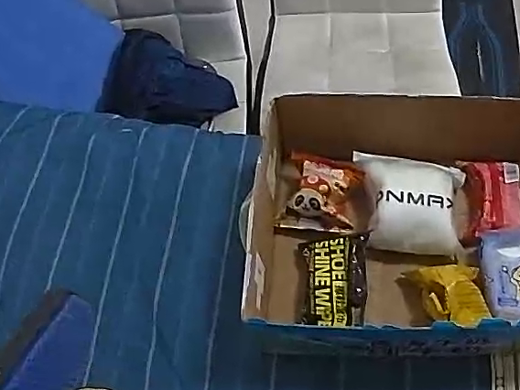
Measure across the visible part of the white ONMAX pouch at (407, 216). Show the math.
Physical size ≈ 9.7 cm
Edges: (403, 253), (414, 160)
Size in the image = √((414 − 403)² + (253 − 160)²) = 94 px
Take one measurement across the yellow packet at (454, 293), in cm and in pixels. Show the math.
Physical size ≈ 5.6 cm
Edges: (421, 304), (479, 286)
Size in the image = √((479 − 421)² + (304 − 286)²) = 61 px
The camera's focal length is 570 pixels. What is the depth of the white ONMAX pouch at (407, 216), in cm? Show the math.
Distance = focal length × physical size ÷ size in the image = 570 × 9.7 ÷ 94 = 58.8 cm
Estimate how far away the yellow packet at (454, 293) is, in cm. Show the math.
Distance = focal length × physical size ÷ size in the image = 570 × 5.6 ÷ 61 = 52.3 cm
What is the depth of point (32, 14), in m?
0.879
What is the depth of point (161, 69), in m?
1.054
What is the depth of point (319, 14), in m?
1.365
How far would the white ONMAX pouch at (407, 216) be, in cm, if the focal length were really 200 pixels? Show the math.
Distance = focal length × physical size ÷ size in the image = 200 × 9.7 ÷ 94 = 20.6 cm
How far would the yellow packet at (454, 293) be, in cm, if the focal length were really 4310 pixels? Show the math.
Distance = focal length × physical size ÷ size in the image = 4310 × 5.6 ÷ 61 = 395.7 cm
